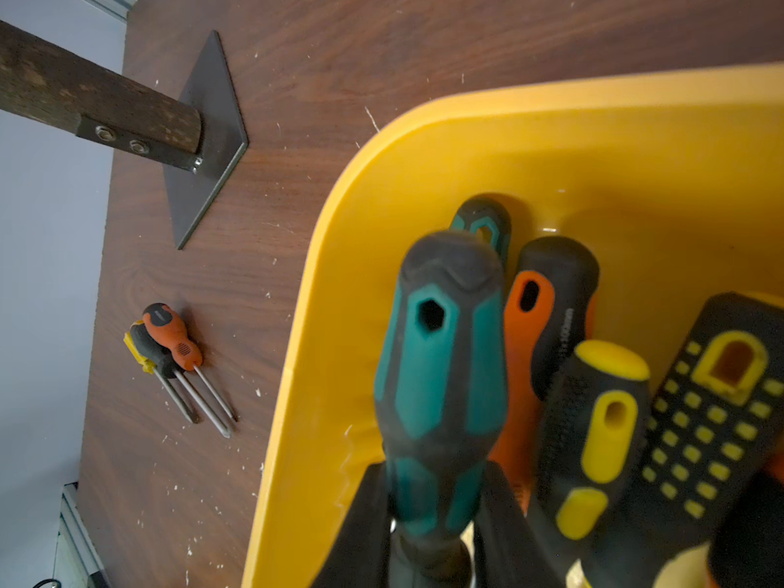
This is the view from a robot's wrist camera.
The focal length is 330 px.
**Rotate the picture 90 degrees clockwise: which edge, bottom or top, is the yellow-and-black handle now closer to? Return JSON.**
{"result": "bottom"}

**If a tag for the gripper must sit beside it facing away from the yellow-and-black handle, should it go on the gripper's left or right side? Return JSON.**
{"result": "left"}

